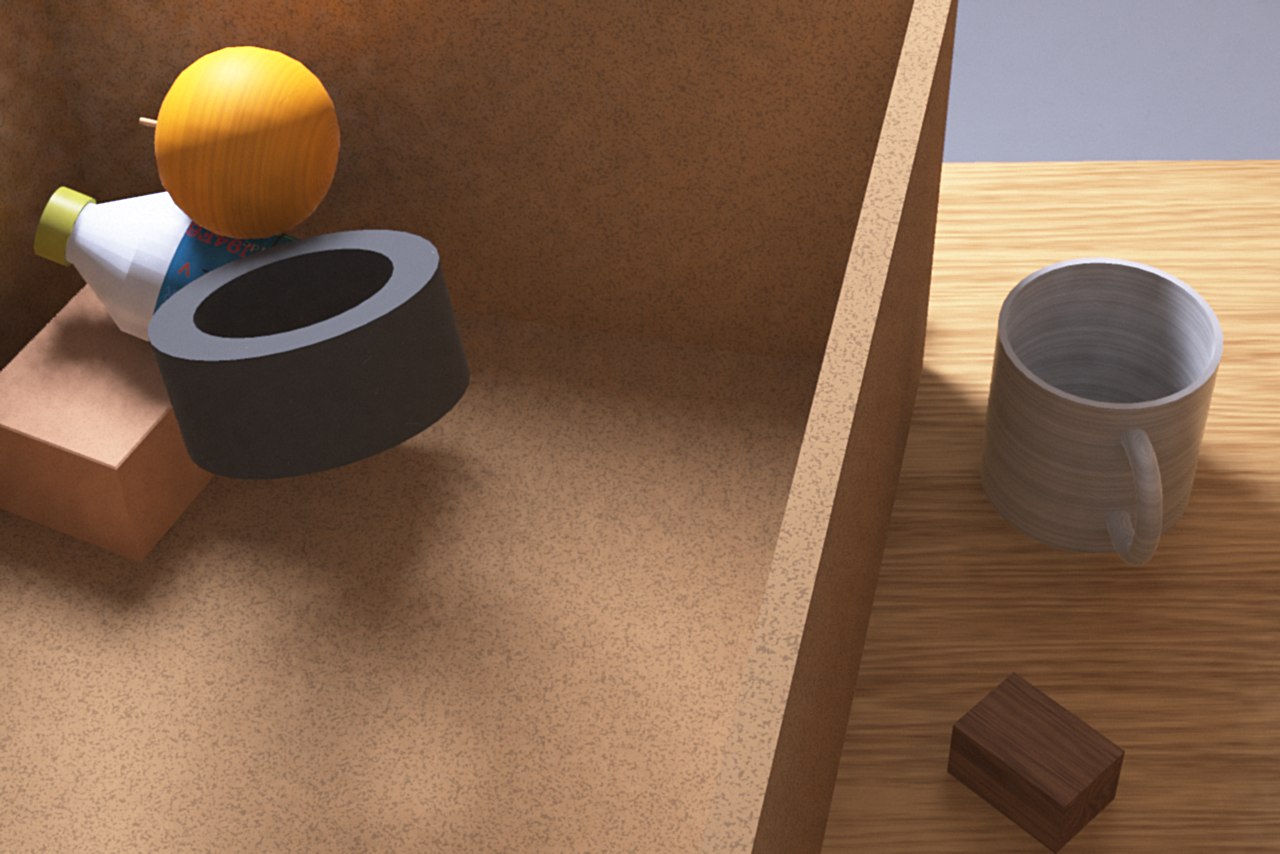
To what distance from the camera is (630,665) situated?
2.973 feet

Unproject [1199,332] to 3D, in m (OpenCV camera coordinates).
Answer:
(0.228, -0.039, 0.936)

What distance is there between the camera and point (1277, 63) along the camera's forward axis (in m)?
2.566

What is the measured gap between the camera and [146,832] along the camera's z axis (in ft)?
2.803

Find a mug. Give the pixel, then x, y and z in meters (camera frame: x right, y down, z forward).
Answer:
(1090,447), at (0.178, 0.008, 0.905)

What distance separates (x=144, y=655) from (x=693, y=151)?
304 millimetres

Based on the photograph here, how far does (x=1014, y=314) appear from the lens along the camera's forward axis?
944 mm

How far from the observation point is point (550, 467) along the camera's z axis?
98.3 cm

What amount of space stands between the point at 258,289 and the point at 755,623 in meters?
0.237

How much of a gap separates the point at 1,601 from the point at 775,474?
0.325 meters

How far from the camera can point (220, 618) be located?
92.7 centimetres

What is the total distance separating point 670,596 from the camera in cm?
93.1

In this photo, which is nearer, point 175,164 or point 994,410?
point 175,164

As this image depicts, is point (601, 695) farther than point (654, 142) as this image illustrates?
No

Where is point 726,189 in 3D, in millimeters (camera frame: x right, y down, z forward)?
(36, -100, 967)

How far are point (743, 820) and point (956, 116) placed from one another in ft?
6.534

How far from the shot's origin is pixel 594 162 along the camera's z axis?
3.192 ft

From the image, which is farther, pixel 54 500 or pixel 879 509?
pixel 54 500
